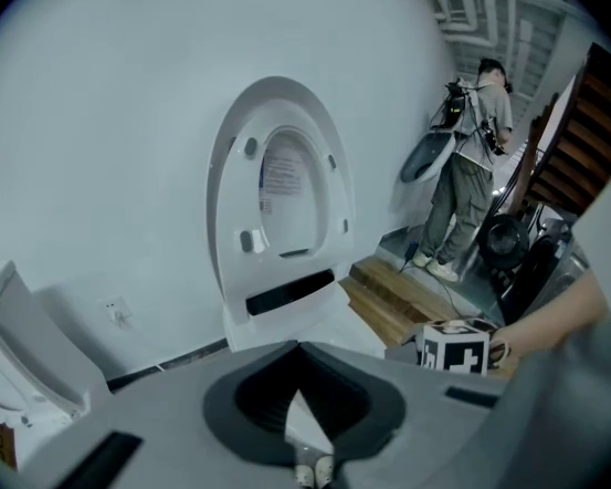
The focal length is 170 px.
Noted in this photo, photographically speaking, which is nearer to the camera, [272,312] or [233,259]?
[233,259]

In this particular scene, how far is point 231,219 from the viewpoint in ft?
0.899

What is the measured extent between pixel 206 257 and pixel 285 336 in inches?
12.54

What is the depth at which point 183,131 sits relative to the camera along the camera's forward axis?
27.6 cm

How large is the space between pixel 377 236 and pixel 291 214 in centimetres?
105.2

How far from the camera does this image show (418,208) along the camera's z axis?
6.210ft

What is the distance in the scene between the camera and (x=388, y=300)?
1.043 meters

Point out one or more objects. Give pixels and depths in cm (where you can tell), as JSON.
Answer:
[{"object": "toilet", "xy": [278, 231], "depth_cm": 43.1}, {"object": "person", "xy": [469, 186]}]

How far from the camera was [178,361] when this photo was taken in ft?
1.671

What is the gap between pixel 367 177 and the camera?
825mm

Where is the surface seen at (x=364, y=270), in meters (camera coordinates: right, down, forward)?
(0.433, 0.188, 1.187)

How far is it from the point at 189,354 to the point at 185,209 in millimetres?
623

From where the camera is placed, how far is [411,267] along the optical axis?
1222 mm

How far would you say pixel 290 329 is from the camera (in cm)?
40.6

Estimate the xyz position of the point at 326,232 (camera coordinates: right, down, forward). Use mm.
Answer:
(58, -32, 458)

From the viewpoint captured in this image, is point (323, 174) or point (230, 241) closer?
point (230, 241)

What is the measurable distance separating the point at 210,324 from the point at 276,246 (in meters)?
0.445
